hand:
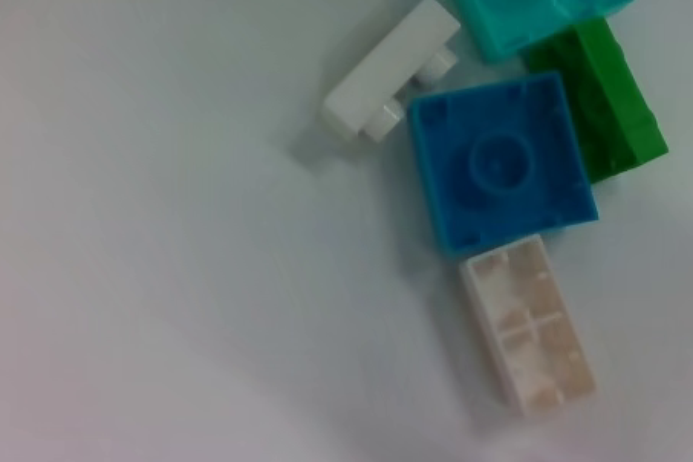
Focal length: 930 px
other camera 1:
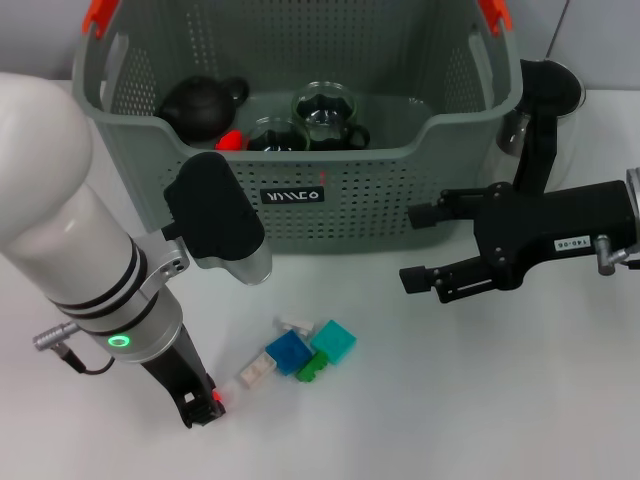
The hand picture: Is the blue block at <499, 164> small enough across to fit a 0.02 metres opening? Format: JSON {"answer": false}
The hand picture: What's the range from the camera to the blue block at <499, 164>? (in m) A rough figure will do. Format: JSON {"answer_m": 0.19}
